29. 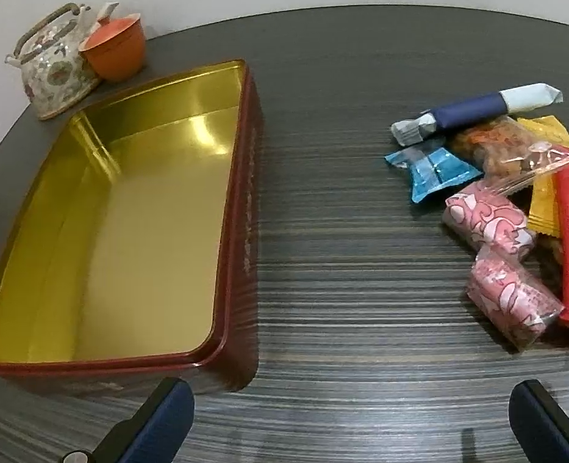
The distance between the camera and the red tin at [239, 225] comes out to 19 cm.
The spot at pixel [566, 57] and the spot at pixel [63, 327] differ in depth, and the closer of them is the spot at pixel [63, 327].
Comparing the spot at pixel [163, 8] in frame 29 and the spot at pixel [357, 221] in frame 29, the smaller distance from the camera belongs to the spot at pixel [357, 221] in frame 29.
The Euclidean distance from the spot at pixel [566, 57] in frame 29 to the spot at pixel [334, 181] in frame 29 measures 34 cm.
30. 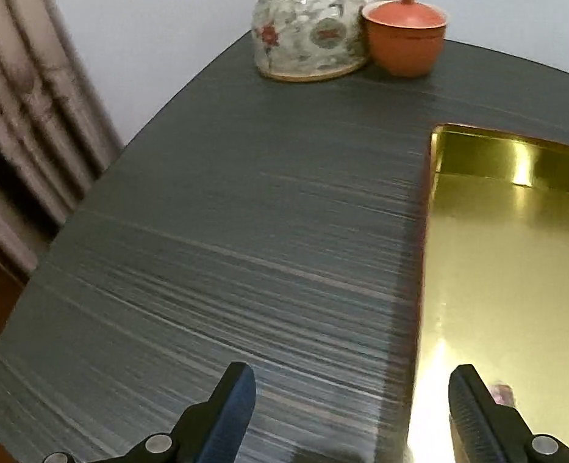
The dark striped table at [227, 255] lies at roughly 26 cm from the camera.
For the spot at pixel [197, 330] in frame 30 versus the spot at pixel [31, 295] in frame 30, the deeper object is the spot at pixel [31, 295] in frame 30.
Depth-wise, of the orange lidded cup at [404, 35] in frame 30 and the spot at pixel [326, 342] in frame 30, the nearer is the spot at pixel [326, 342] in frame 30.
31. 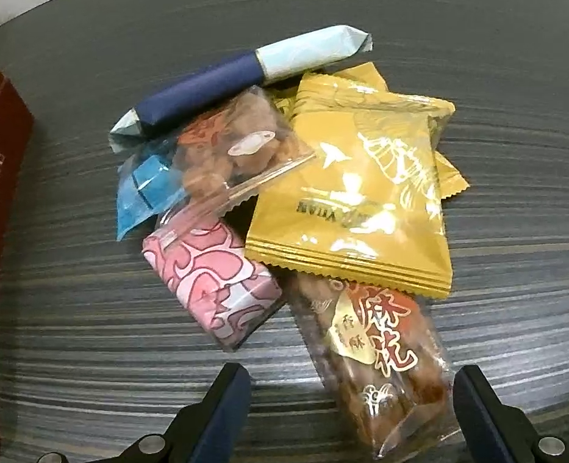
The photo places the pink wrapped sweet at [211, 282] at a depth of 13 cm.
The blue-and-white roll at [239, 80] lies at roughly 16 cm from the camera.
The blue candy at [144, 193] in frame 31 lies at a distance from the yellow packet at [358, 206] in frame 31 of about 9 cm.
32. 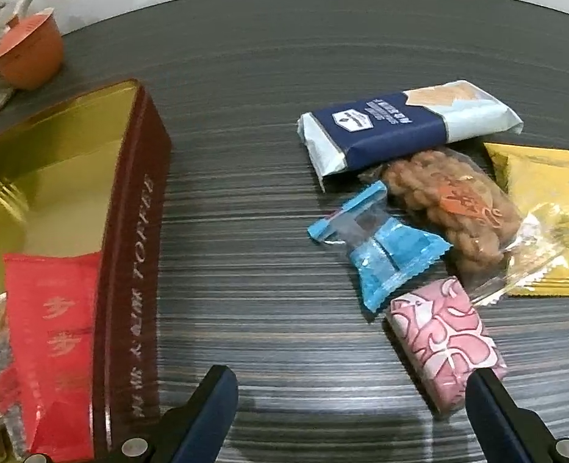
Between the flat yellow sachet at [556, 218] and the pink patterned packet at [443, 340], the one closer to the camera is the pink patterned packet.
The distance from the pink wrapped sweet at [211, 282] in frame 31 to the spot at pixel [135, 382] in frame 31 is 6 cm.
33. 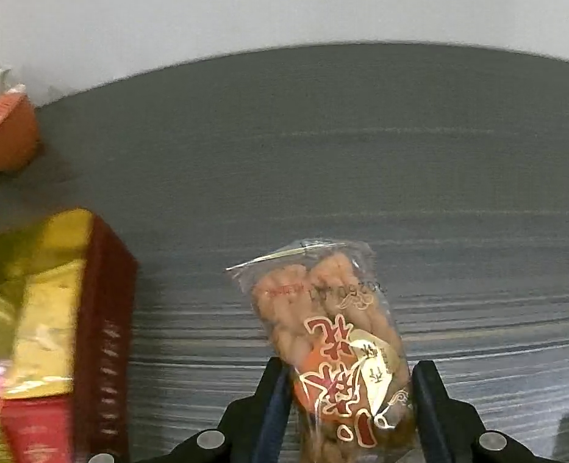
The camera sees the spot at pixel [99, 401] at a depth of 15 cm.
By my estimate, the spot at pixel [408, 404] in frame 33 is 10 cm from the camera.
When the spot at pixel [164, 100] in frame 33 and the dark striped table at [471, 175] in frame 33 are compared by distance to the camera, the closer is the dark striped table at [471, 175] in frame 33.
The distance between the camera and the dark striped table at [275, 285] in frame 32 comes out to 18 cm.
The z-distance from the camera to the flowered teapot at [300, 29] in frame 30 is 33 cm.
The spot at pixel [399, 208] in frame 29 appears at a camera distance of 22 cm.
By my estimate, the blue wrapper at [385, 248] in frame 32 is 15 cm from the camera.
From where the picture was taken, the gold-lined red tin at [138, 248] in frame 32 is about 17 cm away.
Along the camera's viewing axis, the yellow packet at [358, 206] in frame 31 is 13 cm out.
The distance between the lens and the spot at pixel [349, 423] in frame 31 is 12 cm.
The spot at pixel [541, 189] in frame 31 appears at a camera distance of 16 cm.
